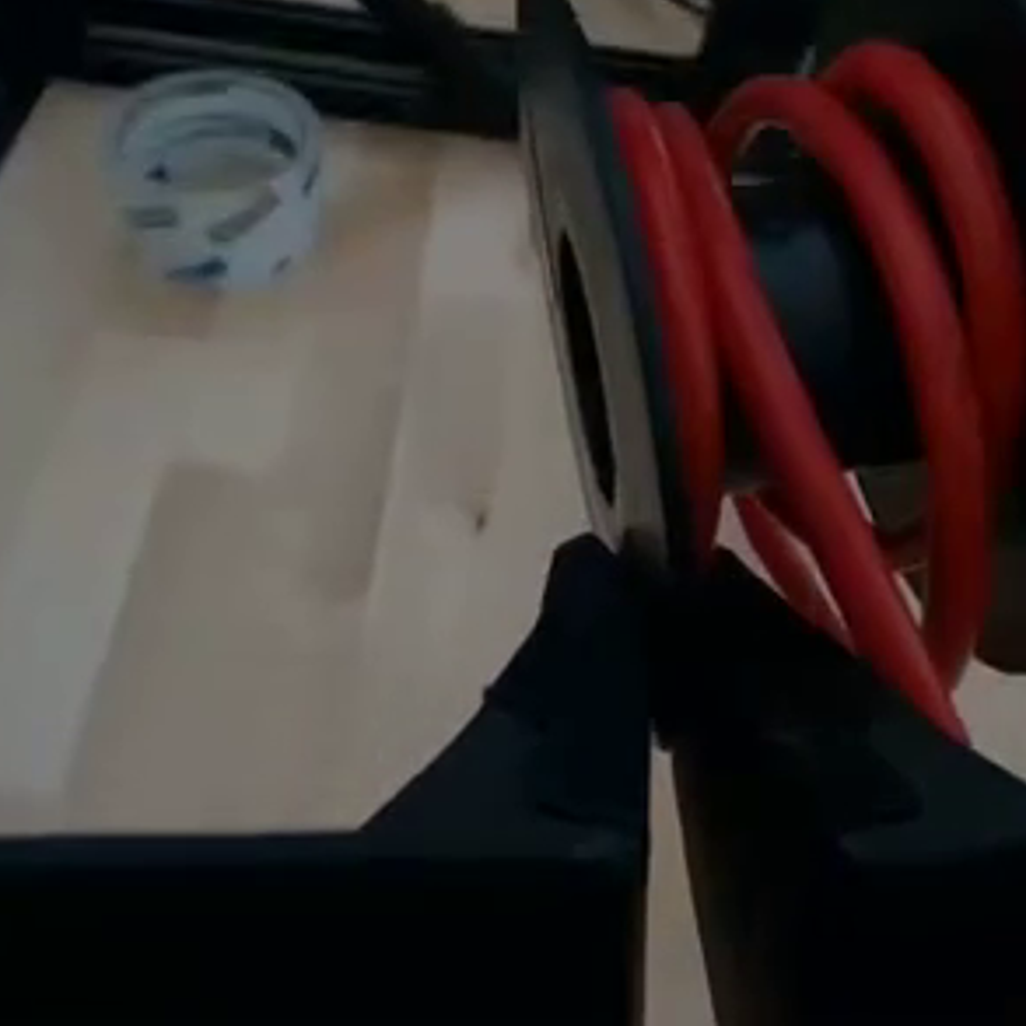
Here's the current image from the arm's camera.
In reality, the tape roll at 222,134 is 9 cm wide.
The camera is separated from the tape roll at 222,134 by 53 cm.
